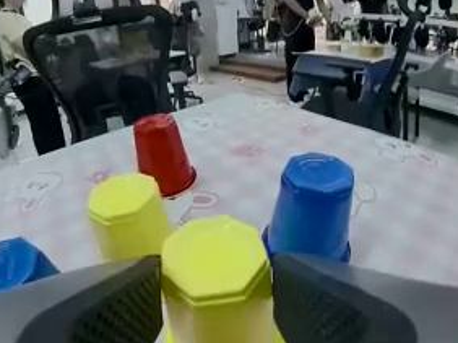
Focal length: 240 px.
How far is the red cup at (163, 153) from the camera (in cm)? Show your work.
Actual size ≈ 5.4 cm
Endpoints: (137, 164), (184, 146)
Size in pixels = √((184 - 137)² + (164 - 146)²) = 50 px
Distance = focal length × actual size / size in pixels = 240 × 5.4 / 50 = 25.9 cm
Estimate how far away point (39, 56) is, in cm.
70.0
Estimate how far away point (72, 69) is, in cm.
75.4
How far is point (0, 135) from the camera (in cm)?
137.8
